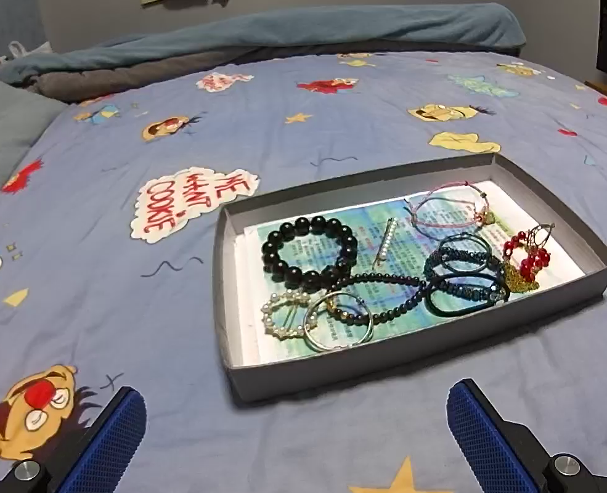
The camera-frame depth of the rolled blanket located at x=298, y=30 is 104 cm.
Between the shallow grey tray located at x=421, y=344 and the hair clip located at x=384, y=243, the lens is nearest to the shallow grey tray.
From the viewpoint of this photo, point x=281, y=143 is 52 cm away.
